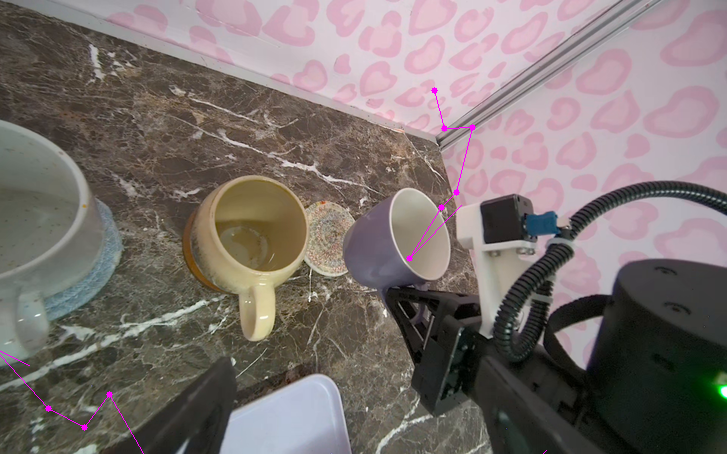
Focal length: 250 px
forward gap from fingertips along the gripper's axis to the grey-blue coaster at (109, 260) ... 0.129 m.
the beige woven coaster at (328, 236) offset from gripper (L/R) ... Left 0.033 m.
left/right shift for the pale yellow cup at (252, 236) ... Left 0.114 m.
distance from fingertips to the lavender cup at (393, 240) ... 0.139 m.
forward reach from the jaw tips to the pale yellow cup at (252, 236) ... 0.198 m.
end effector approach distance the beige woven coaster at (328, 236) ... 0.258 m.
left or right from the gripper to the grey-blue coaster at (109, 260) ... Left.
